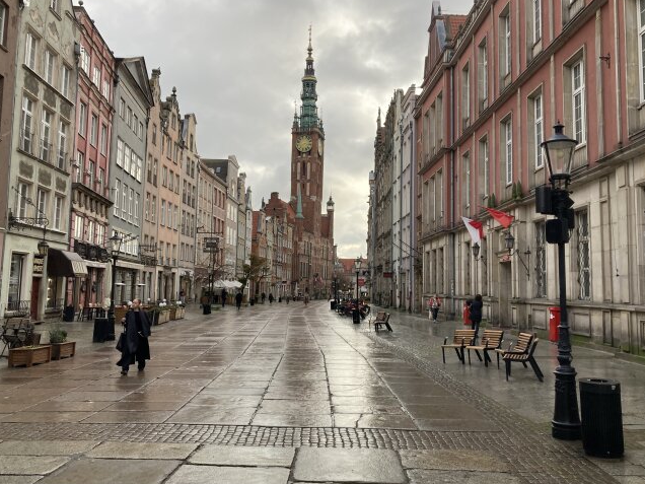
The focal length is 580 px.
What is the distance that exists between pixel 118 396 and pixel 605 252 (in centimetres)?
1309

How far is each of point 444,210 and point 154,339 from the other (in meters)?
22.2

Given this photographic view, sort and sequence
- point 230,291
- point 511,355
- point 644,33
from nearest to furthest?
point 511,355 < point 644,33 < point 230,291

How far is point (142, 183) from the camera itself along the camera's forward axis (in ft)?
154

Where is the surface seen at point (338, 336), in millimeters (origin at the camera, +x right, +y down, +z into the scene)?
(634, 3782, 23215)

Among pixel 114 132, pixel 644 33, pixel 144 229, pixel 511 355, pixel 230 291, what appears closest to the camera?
pixel 511 355

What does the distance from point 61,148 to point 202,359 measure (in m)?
19.8

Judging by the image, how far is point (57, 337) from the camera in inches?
582

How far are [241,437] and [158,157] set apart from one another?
4780cm

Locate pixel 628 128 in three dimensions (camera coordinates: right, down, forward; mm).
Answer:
(7969, -2959, 14911)

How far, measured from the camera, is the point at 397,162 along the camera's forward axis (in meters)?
60.4

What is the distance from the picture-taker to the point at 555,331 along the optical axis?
18746 mm

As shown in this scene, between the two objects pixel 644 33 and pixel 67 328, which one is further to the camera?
pixel 67 328

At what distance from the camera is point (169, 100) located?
56039mm

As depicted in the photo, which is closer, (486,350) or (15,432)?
(15,432)

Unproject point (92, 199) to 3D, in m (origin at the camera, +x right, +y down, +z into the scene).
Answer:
(-13.80, -2.56, 35.04)

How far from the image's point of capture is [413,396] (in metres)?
10.0

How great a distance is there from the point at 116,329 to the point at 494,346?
18.0m

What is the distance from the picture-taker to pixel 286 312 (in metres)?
50.8

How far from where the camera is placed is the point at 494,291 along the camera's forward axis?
26007 mm

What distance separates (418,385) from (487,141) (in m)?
21.1

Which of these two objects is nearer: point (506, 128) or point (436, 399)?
point (436, 399)

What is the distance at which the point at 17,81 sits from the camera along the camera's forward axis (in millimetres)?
24358
